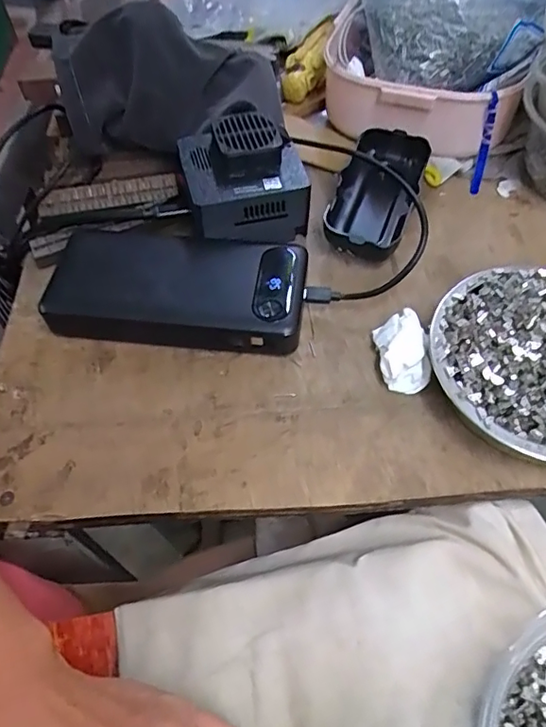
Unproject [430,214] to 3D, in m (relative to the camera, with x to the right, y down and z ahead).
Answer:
(0.112, -0.106, 0.381)

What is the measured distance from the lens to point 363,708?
9.57 inches

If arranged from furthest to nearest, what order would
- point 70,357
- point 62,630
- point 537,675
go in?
point 70,357 → point 62,630 → point 537,675

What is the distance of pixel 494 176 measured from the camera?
394 mm

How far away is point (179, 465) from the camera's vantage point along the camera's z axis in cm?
28.7

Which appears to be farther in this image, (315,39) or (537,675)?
(315,39)

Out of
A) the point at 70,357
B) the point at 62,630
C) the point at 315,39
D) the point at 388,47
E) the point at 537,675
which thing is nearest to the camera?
the point at 537,675

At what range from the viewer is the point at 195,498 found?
0.28 meters

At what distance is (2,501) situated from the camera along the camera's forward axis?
27.8 centimetres

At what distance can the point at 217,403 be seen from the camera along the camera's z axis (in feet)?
0.99

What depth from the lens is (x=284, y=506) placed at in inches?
10.71

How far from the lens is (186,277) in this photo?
319mm

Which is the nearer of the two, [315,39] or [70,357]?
[70,357]

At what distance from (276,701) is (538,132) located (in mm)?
377

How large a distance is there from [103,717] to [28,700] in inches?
1.16

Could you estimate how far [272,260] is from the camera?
326mm

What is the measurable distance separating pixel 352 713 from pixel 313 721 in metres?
0.02

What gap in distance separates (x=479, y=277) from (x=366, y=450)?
12.2 centimetres

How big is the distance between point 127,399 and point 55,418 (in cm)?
4.1

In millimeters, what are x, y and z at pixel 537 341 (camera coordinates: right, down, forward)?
(139, -12, 282)

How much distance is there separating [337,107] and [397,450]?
275mm

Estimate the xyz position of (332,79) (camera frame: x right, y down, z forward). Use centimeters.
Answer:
(4.5, -21.2, 40.1)

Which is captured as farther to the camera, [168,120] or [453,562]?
[168,120]
